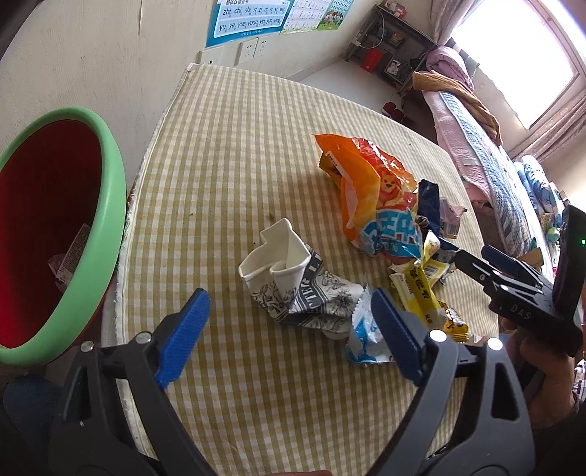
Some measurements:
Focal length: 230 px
Between point (231, 242) and point (191, 104), the more distant from the lens is point (191, 104).
From the camera's viewpoint, the closer of point (164, 345) and point (329, 121) is point (164, 345).
The camera sees point (413, 188) at a depth of 17.4 centimeters.
The depth of point (190, 107) is 21.1 centimeters.
The camera sees point (387, 229) at a depth of 16.0 centimeters.
Measured point to point, point (164, 345) and point (387, 229) are 15.7 centimeters apart.
